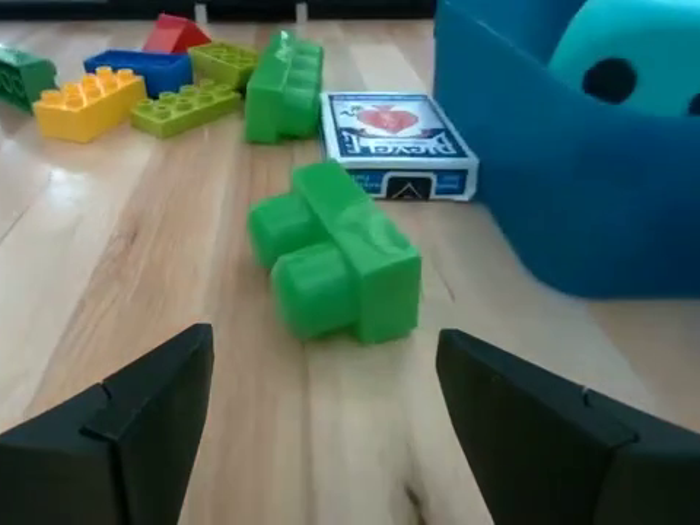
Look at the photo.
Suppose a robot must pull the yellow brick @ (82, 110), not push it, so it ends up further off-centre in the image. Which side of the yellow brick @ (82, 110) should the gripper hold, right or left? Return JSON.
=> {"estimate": "left"}
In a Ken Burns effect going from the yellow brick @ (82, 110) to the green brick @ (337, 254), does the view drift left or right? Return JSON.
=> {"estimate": "right"}
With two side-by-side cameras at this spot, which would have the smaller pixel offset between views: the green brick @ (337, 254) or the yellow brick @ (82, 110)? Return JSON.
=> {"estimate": "the yellow brick"}
